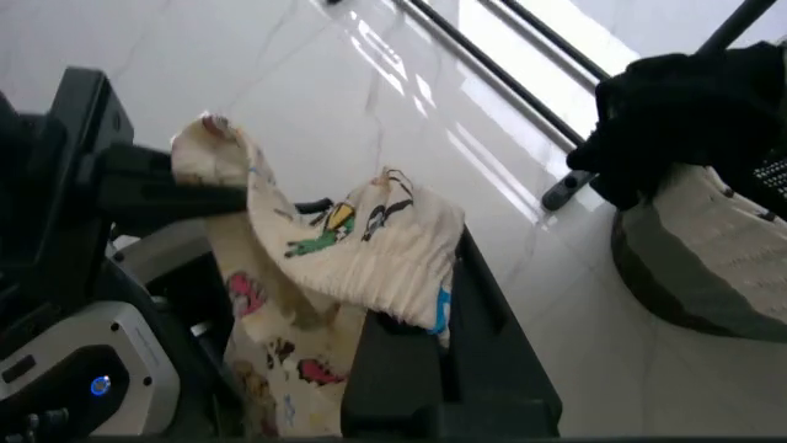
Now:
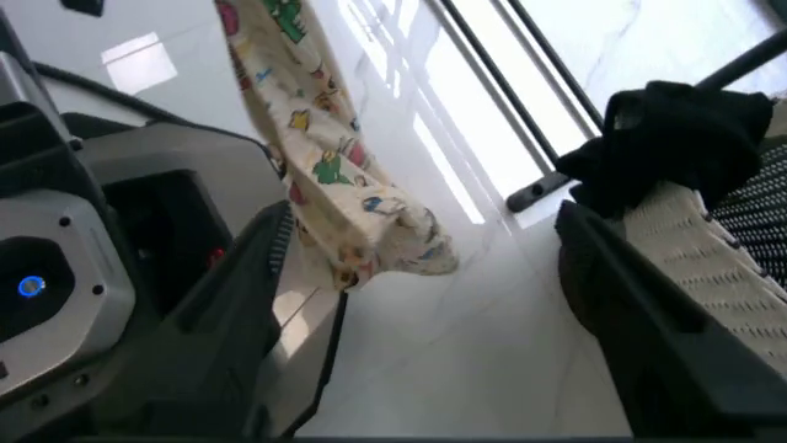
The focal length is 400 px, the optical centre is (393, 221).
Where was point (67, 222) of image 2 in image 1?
[116, 327]
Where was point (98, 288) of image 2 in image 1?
[148, 379]
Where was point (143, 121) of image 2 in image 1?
hidden
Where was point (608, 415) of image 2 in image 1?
[706, 409]
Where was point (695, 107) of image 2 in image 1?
[688, 80]
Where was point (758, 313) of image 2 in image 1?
out of view
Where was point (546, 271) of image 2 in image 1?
[599, 263]
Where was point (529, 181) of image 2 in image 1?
[560, 176]
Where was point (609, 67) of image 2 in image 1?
[623, 35]
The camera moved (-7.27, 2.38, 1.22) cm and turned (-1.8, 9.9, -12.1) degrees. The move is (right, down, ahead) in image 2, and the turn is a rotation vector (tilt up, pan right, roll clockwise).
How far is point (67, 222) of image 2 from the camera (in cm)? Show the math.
Same point in image 1: (116, 327)
Lens distortion: too large to triangulate
Depth by eye ~ 28.8 cm
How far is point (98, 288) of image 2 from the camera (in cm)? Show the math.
Same point in image 1: (148, 379)
Lens distortion: small
Corrected for the turn = (148, 379) rotated by (1.8, -9.9, 12.1) degrees = (12, 316)
Parallax in x = 12 - 98 = -86 px
Pixels from centre = 12 - 393 = -381 px
Depth = (focal length * move right - pixels from centre * move ahead) / parallax = (400 * (-7.27) - (-381) * 1.22) / (-86) = (-2908 - (-464.82)) / (-86) = -2443.18 / (-86) = 28.4 cm
